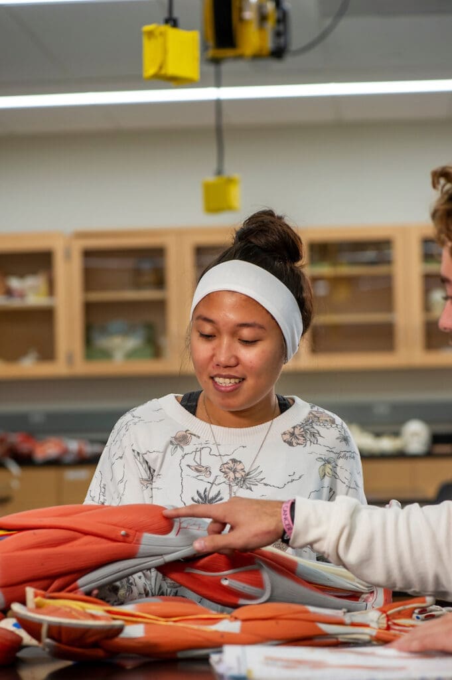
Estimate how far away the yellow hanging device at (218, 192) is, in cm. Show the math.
Opposite edges: (220, 175), (220, 213)
Physical size ~ 20.2 cm
Size in the image = 213 - 175 = 38 px
Focal length ~ 860 px
Depth = focal length * physical size / size in the image = 860 * 20.2 / 38 = 457.2 cm
